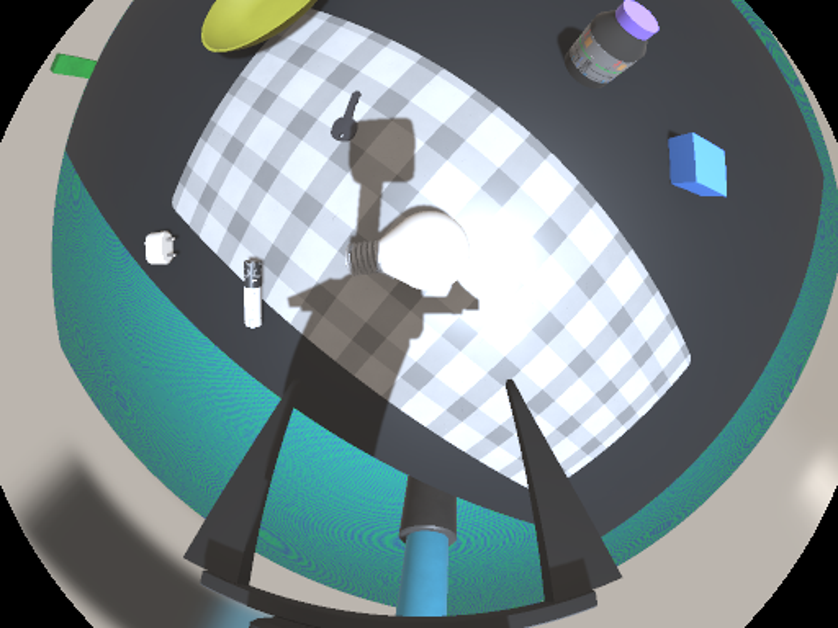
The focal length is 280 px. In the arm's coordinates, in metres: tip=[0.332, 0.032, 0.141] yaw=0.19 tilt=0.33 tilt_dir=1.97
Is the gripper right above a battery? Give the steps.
Battery: pixel (252, 293)
Where the gripper would land: (422, 301)
Offset right in the picture ≈ -0.158 m
Offset up in the picture ≈ 0.014 m
Picture right, in the arm's axes = (cos(yaw), sin(yaw)) = (cos(0.19), sin(0.19)) = (0.982, 0.189)
Picture up, in the arm's axes = (-sin(yaw), cos(yaw)) = (-0.189, 0.982)
Move = offset right × picture right + offset up × picture up = -0.158 × (0.982, 0.189) + 0.014 × (-0.189, 0.982) = (-0.158, -0.016) m
New position = tip + move = (0.332, 0.032) + (-0.158, -0.016) = (0.174, 0.016) m
Distance to move = √((-0.158)² + (-0.016)²) = 0.159 m
Lined up (within 0.02 m)? 0.159 ≥ 0.02, so no
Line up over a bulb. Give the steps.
Bulb: pixel (414, 252)
Where the gripper would land: (422, 301)
Offset right in the picture ≈ 0.001 m
Offset up in the picture ≈ 0.048 m
Picture right, in the arm's axes = (cos(yaw), sin(yaw)) = (cos(0.19), sin(0.19)) = (0.982, 0.189)
Picture up, in the arm's axes = (-sin(yaw), cos(yaw)) = (-0.189, 0.982)
Move = offset right × picture right + offset up × picture up = 0.001 × (0.982, 0.189) + 0.048 × (-0.189, 0.982) = (-0.008, 0.047) m
New position = tip + move = (0.332, 0.032) + (-0.008, 0.047) = (0.324, 0.079) m
Distance to move = √((-0.008)² + 0.047²) = 0.048 m
Lined up to begin with (within 0.02 m)? 0.048 ≥ 0.02, so no
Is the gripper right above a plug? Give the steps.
Plug: pixel (159, 247)
Where the gripper would land: (422, 301)
Offset right in the picture ≈ -0.301 m
Offset up in the picture ≈ 0.075 m
Picture right, in the arm's axes = (cos(yaw), sin(yaw)) = (cos(0.19), sin(0.19)) = (0.982, 0.189)
Picture up, in the arm's axes = (-sin(yaw), cos(yaw)) = (-0.189, 0.982)
Move = offset right × picture right + offset up × picture up = -0.301 × (0.982, 0.189) + 0.075 × (-0.189, 0.982) = (-0.310, 0.017) m
New position = tip + move = (0.332, 0.032) + (-0.310, 0.017) = (0.022, 0.049) m
Distance to move = √((-0.310)² + 0.017²) = 0.310 m
Lined up (within 0.02 m)? 0.310 ≥ 0.02, so no
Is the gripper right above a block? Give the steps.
Block: pixel (693, 169)
Where the gripper would land: (422, 301)
Offset right in the picture ≈ 0.253 m
Offset up in the picture ≈ 0.141 m
Picture right, in the arm's axes = (cos(yaw), sin(yaw)) = (cos(0.19), sin(0.19)) = (0.982, 0.189)
Picture up, in the arm's axes = (-sin(yaw), cos(yaw)) = (-0.189, 0.982)
Move = offset right × picture right + offset up × picture up = 0.253 × (0.982, 0.189) + 0.141 × (-0.189, 0.982) = (0.222, 0.186) m
New position = tip + move = (0.332, 0.032) + (0.222, 0.186) = (0.554, 0.218) m
Distance to move = √(0.222² + 0.186²) = 0.290 m
Lined up (within 0.02 m)? 0.290 ≥ 0.02, so no
